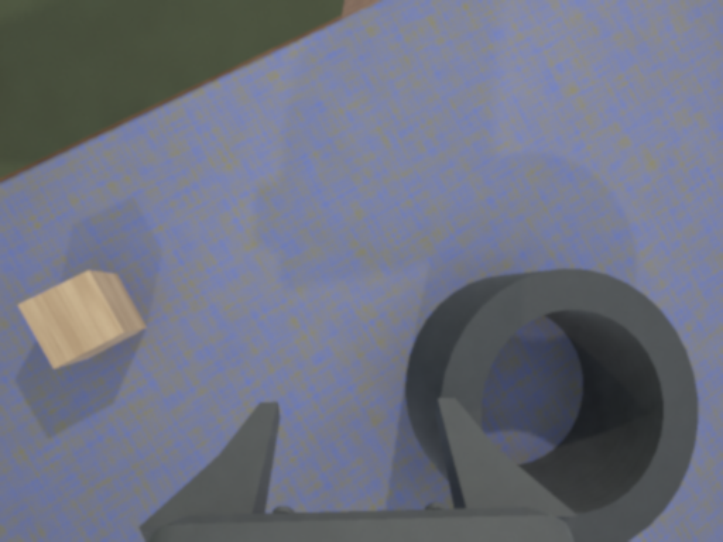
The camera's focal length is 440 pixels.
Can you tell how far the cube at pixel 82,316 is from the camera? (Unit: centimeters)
16.0 cm.
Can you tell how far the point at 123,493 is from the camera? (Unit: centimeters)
18.2 cm.
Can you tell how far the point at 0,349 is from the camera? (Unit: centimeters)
17.8 cm.
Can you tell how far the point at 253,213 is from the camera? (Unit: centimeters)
19.8 cm.
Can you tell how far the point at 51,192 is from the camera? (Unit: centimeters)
18.5 cm.
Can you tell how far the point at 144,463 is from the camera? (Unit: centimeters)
18.4 cm.
